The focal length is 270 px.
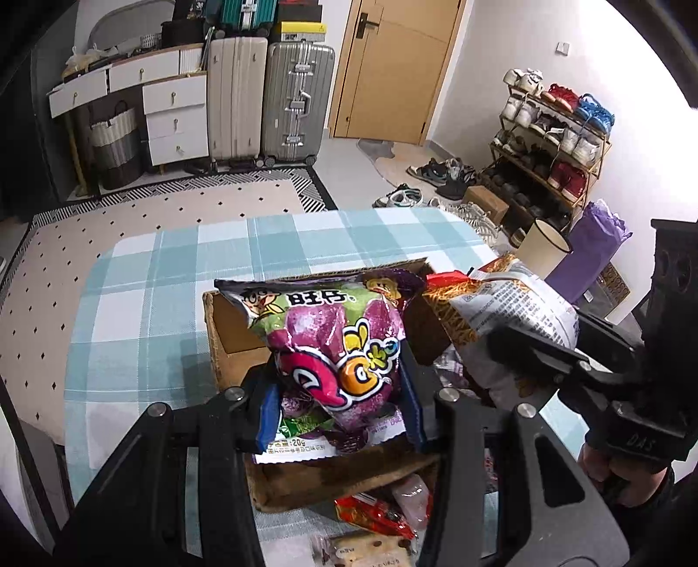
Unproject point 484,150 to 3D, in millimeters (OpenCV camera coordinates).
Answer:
(1176, -1022, 1822)

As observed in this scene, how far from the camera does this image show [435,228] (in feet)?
1.594

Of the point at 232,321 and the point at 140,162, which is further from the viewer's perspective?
the point at 140,162

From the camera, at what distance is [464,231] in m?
0.506

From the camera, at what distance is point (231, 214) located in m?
1.086

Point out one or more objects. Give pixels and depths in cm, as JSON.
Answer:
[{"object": "open cardboard box", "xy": [236, 336], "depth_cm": 22.6}, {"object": "white bin", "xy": [545, 249], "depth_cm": 102.3}, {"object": "white bag", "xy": [515, 305], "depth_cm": 14.0}, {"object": "blue checked tablecloth", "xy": [144, 305], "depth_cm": 26.8}]

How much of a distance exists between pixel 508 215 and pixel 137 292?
1837 millimetres

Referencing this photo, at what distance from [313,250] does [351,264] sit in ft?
0.193

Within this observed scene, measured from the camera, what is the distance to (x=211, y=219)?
1.044 metres

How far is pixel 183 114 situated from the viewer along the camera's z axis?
1030 mm

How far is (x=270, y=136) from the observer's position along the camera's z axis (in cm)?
132.5

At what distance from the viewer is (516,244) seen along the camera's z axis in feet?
4.529

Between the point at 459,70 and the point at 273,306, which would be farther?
the point at 459,70

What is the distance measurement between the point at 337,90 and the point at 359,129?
1.405 ft

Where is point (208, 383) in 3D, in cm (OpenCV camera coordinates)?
(-13.5, 11.0, 23.1)

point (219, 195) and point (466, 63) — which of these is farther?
point (466, 63)

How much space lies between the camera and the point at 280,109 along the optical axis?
121.6 centimetres

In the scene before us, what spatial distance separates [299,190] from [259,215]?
30.0 cm
